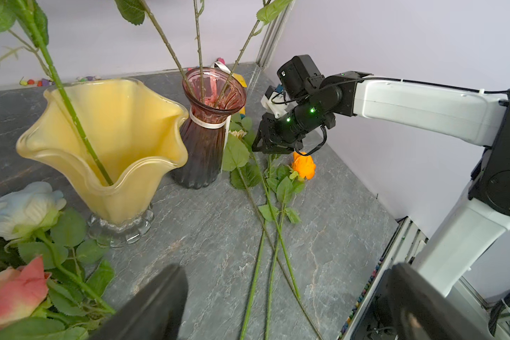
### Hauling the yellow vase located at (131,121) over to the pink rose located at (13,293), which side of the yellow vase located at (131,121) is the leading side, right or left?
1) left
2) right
1) left

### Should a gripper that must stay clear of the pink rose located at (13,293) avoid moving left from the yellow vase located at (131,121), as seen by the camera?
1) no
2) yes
2) yes

